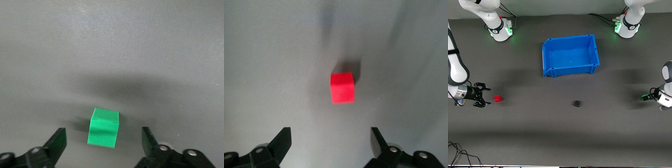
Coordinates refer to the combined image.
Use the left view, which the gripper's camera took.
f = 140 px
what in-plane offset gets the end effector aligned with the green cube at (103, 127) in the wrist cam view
left: 0.2 centimeters and up: 1.2 centimeters
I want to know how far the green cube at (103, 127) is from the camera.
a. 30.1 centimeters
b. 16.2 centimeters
b.
